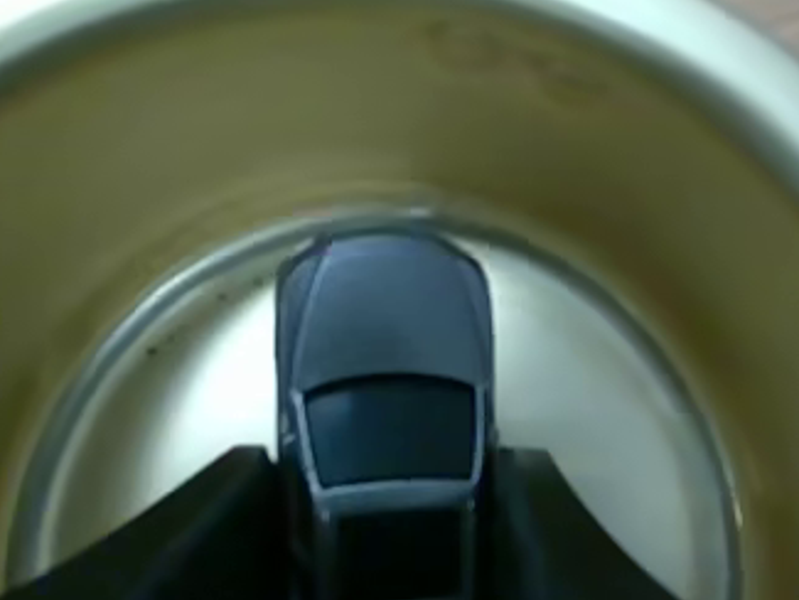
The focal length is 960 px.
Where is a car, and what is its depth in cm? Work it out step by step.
Location: (382, 308)
Opposite edges: (289, 512), (489, 513)
Apparent size = sqrt((489 - 289)^2 + (513 - 512)^2) = 200 px
Actual size: about 2.2 cm
Depth = focal length * actual size / apparent size = 960 * 2.2 / 200 = 10.6 cm
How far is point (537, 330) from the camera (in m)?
0.170
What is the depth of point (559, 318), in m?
0.169
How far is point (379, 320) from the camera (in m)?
0.107
